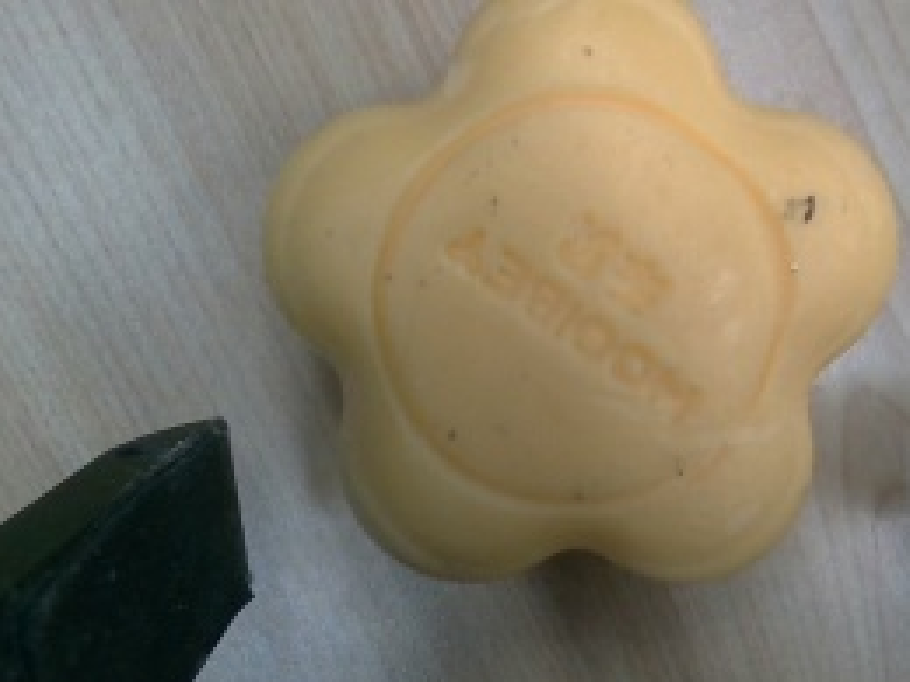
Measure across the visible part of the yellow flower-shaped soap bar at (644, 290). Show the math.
Real size ≈ 6.3 cm
Endpoints: (274, 290), (887, 290)
Size in pixels = 887 − 274 = 613 px
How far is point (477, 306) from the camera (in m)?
0.07
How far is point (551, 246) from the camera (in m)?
0.07
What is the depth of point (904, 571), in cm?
11.1
